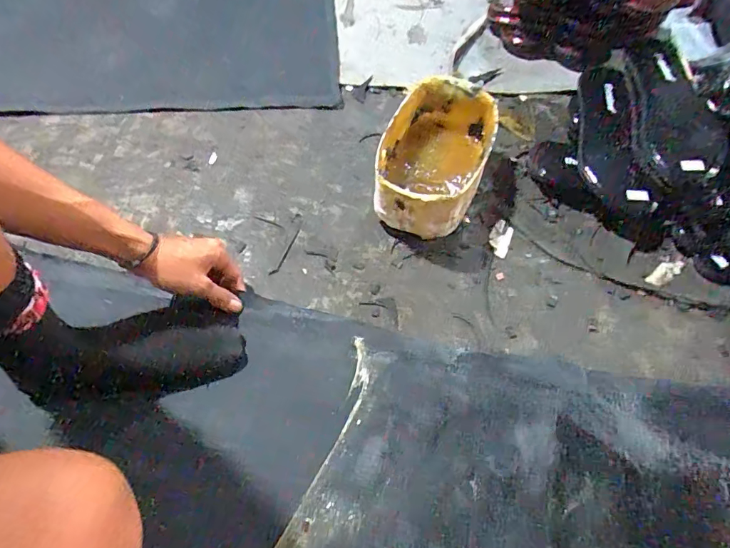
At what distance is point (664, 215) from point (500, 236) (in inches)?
7.94

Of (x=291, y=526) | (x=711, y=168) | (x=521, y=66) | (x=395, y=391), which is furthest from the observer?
(x=521, y=66)

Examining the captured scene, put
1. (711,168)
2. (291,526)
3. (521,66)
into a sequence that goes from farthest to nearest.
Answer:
(521,66)
(711,168)
(291,526)

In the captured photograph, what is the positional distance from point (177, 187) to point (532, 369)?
1.661ft

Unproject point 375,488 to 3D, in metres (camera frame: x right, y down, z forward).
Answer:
(0.010, 0.213, 0.446)

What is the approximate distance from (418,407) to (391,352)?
6.5 cm

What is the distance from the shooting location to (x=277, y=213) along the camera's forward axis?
59.1 centimetres

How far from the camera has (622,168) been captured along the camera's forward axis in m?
0.58

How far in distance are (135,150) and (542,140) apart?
57.7cm

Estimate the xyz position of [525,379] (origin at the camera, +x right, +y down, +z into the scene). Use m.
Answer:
(0.177, 0.117, 0.497)

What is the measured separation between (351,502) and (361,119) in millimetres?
497

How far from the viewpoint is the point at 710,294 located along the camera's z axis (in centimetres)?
55.3

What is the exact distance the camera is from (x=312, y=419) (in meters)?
0.47

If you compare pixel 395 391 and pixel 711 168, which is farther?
pixel 711 168

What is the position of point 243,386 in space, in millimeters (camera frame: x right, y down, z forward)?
(-131, 121, 485)

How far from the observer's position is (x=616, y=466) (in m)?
0.46

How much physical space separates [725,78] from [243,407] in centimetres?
72.0

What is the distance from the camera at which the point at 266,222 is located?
58.2cm

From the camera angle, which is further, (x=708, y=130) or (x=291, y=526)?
(x=708, y=130)

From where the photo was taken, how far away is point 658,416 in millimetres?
481

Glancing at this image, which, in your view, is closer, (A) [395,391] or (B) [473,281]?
(A) [395,391]

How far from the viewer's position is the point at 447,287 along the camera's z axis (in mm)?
540

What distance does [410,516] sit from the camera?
0.43 meters
